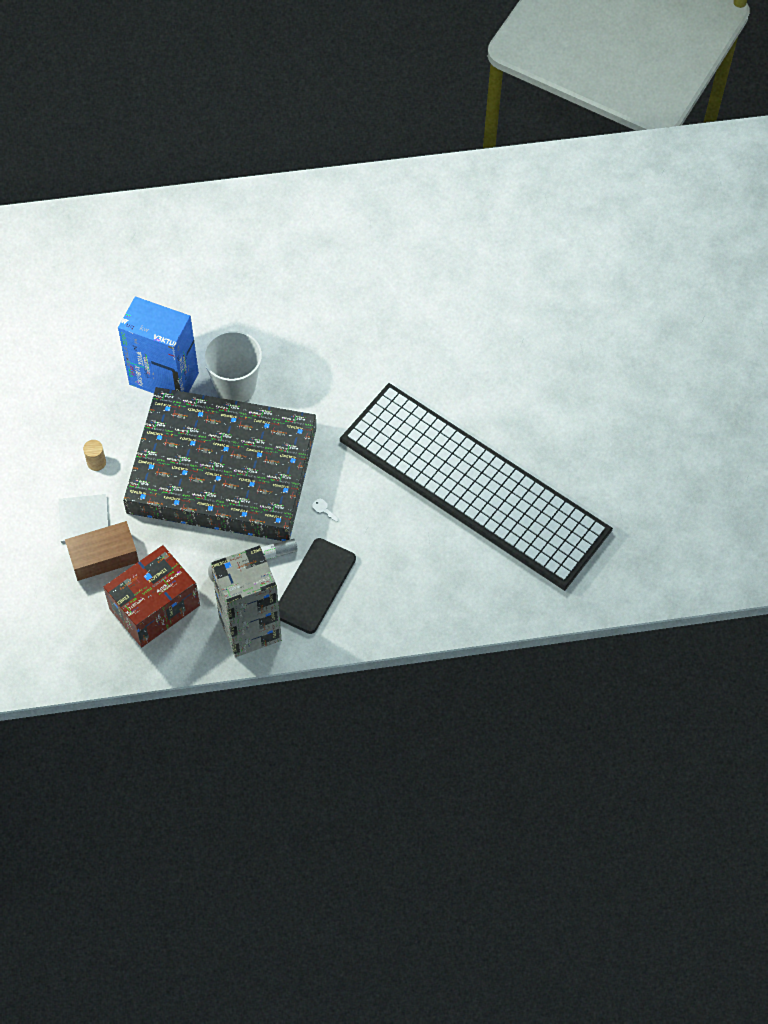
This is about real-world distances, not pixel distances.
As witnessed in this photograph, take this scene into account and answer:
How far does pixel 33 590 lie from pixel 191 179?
174.6 cm

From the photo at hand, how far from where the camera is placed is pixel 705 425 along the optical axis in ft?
10.120

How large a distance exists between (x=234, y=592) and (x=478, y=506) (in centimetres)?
46.4

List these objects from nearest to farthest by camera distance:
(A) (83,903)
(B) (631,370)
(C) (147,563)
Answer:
1. (C) (147,563)
2. (B) (631,370)
3. (A) (83,903)

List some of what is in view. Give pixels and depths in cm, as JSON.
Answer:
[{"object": "battery", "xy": [280, 549], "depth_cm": 295.2}, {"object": "box", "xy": [247, 601], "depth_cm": 273.7}]

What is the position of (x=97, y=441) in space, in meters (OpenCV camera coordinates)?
(-0.446, -0.110, 3.004)

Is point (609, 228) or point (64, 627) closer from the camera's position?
point (64, 627)

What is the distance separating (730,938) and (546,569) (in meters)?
1.075

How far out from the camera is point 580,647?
12.828ft

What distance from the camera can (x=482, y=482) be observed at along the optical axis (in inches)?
118.61

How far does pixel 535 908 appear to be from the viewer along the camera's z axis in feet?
12.008

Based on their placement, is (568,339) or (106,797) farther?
(106,797)

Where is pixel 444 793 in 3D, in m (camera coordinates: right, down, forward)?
(0.118, 0.549, 3.763)

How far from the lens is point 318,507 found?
3.005 metres

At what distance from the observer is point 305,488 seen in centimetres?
302.3

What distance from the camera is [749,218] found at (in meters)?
3.273

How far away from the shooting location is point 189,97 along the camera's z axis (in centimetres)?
455.0

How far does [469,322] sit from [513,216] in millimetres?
228
